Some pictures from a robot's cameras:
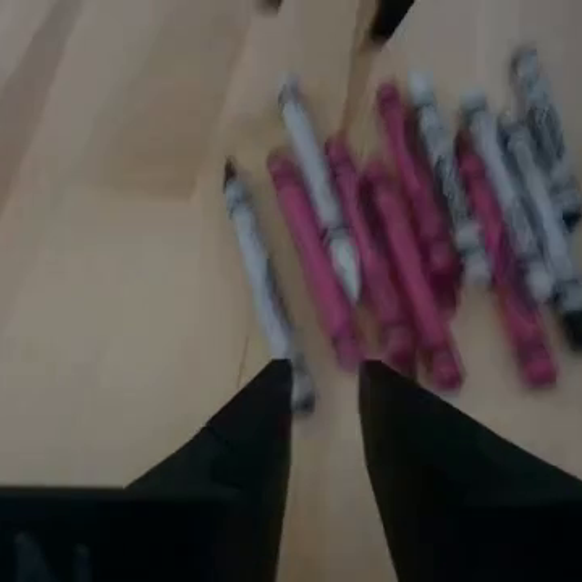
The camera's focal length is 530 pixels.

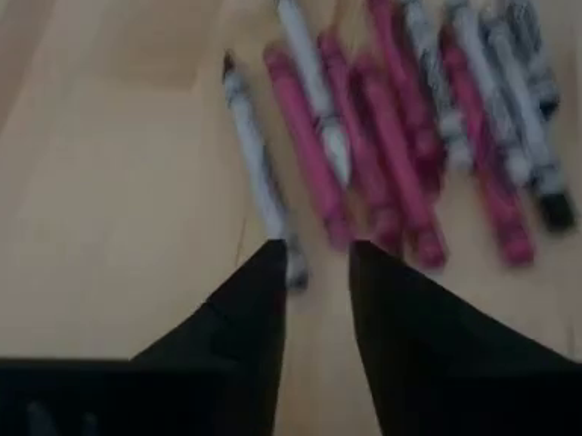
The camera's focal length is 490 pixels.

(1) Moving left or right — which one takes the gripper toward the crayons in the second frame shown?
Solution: right
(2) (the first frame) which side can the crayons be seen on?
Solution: right
